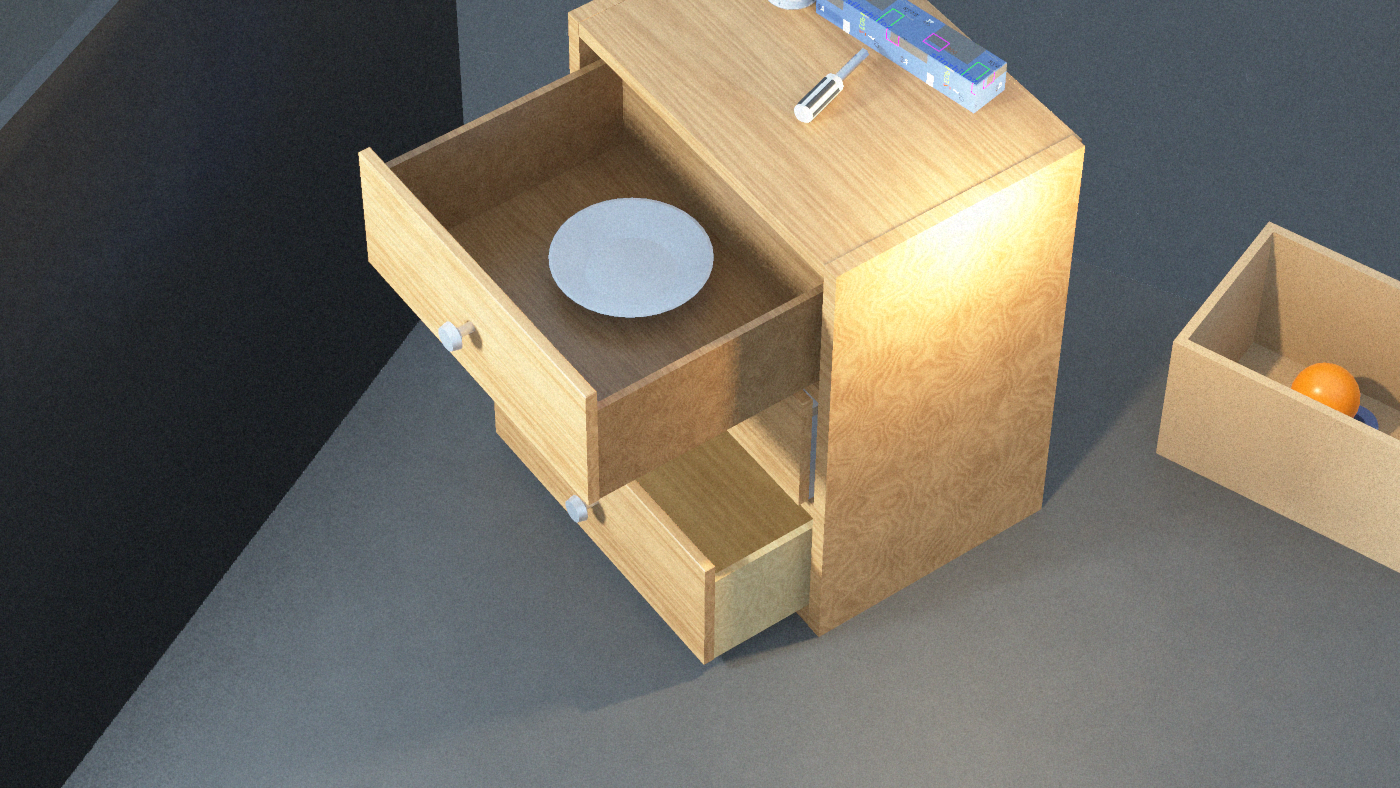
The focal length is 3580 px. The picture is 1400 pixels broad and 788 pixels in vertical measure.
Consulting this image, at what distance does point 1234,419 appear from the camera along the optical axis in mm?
3564

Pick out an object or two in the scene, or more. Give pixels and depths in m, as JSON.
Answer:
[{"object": "plate", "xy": [631, 257], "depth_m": 3.358}]

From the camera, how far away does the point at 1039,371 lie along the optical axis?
344.2 centimetres

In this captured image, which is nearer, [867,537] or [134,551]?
[867,537]

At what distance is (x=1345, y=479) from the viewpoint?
3525 mm

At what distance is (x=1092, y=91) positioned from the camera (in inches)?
194.74

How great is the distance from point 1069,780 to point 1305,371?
20.70 inches

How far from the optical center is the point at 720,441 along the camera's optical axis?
3.650 m

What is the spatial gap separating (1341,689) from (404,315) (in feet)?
4.257

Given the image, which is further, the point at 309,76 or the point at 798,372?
the point at 309,76

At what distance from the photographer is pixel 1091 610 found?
11.595ft

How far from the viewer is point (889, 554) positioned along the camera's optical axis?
349.1 cm

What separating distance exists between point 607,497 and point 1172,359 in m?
0.581

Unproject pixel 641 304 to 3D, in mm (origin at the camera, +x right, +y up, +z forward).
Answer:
(-54, 83, 3318)

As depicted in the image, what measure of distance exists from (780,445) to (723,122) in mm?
316

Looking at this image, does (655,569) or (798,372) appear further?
(655,569)

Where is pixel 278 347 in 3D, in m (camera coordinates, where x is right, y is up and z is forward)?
(-0.465, 0.051, 3.950)

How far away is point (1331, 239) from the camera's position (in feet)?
15.622
